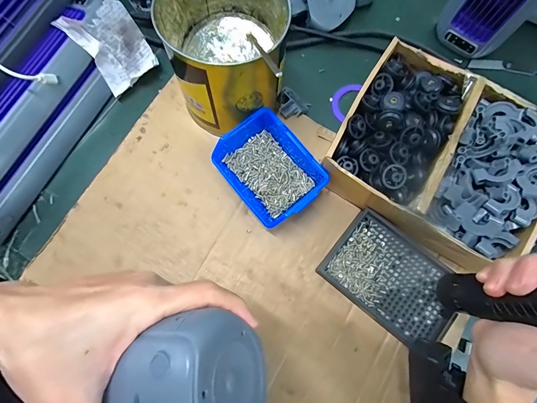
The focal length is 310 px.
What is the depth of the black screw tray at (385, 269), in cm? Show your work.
Endpoints: (338, 239), (449, 326)
True size ≈ 15.1 cm
Size in the image = sqrt((449 - 338)^2 + (326 - 239)^2) = 141 px
Depth = focal length * true size / size in the image = 310 * 15.1 / 141 = 33.2 cm
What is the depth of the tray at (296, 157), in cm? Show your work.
Endpoints: (233, 128), (303, 209)
True size ≈ 11.8 cm
Size in the image = sqrt((303 - 233)^2 + (209 - 128)^2) = 107 px
Depth = focal length * true size / size in the image = 310 * 11.8 / 107 = 34.2 cm
